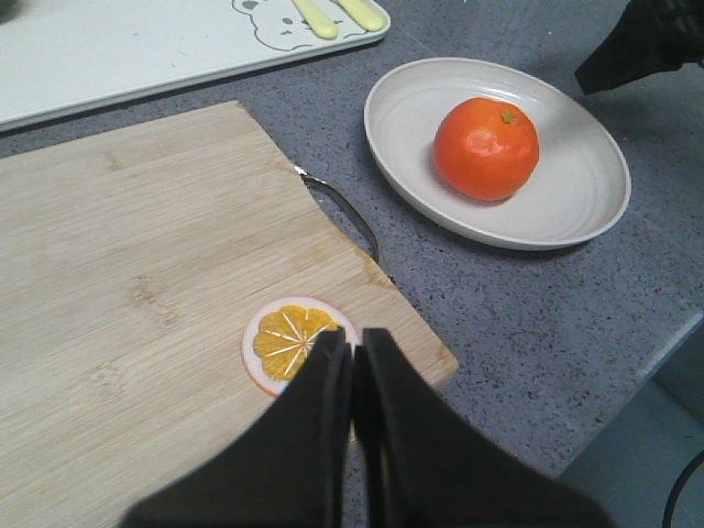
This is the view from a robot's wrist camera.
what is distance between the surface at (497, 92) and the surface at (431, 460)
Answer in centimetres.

44.1 cm

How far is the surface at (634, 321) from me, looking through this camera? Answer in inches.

13.5 in

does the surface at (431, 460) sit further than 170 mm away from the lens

Nope

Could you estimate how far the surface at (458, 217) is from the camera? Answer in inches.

14.6 in

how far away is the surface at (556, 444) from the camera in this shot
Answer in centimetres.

28.1 cm

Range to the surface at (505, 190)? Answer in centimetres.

36.5 cm

